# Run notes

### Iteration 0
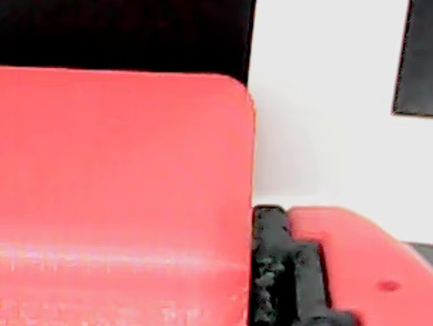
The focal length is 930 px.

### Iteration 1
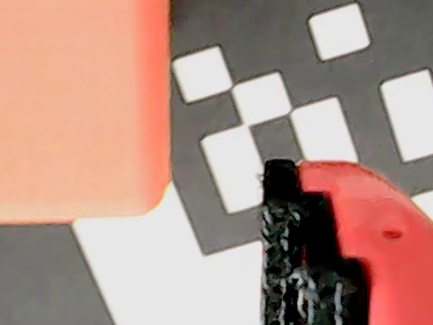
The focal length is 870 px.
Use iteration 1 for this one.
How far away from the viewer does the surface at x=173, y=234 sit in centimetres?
8.8
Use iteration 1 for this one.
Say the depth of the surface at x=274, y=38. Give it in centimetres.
7.9
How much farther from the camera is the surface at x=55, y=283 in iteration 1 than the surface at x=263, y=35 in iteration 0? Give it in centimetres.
3.4
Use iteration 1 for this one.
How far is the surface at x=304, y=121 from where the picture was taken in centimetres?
8.3
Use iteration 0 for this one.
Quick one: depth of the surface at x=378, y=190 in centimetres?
6.0
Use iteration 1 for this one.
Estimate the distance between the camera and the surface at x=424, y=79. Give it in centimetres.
8.1
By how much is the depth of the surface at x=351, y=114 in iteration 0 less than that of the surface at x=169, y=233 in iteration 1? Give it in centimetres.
2.9
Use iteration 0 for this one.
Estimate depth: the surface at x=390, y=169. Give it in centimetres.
6.0
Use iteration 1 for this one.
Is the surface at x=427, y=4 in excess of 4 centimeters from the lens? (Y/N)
Y
